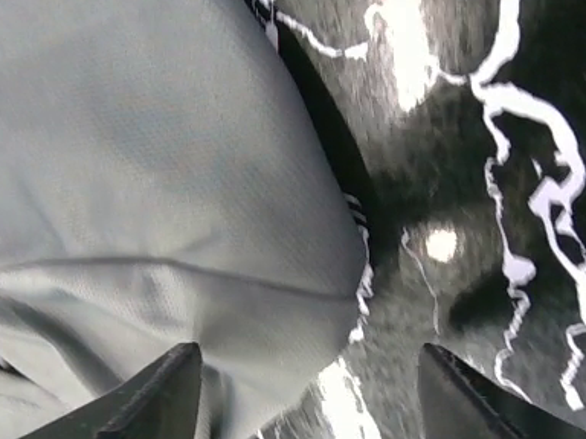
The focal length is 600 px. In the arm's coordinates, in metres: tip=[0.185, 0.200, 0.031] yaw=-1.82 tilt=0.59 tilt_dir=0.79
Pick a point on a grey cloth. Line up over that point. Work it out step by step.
Grey cloth: at (75, 177)
Going straight down, the gripper lands at: (332, 331)
Error right in the picture ≈ -0.070 m
Error up in the picture ≈ 0.035 m
Picture right, in the arm's axes = (cos(yaw), sin(yaw)) = (cos(-1.82), sin(-1.82)) = (-0.247, -0.969)
Picture up, in the arm's axes = (-sin(yaw), cos(yaw)) = (0.969, -0.247)
Move = error right × picture right + error up × picture up = -0.070 × (-0.247, -0.969) + 0.035 × (0.969, -0.247) = (0.051, 0.059) m
New position = tip + move = (0.185, 0.200) + (0.051, 0.059) = (0.236, 0.259) m
Distance to move = √(0.051² + 0.059²) = 0.078 m
Already lined up (within 0.02 m)? 0.078 ≥ 0.02, so no
